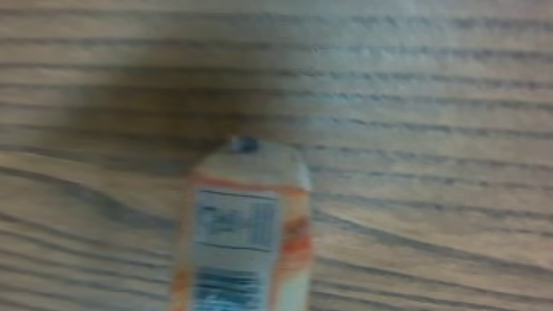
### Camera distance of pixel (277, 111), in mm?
The depth is 149 millimeters.

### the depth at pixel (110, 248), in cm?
15.0 centimeters, roughly.

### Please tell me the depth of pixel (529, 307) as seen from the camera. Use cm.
15.9 centimeters from the camera.

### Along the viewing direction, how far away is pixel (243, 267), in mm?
Estimated at 100 millimeters.

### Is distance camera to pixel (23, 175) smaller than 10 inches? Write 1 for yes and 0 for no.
1

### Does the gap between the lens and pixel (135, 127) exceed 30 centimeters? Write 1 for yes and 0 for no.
0

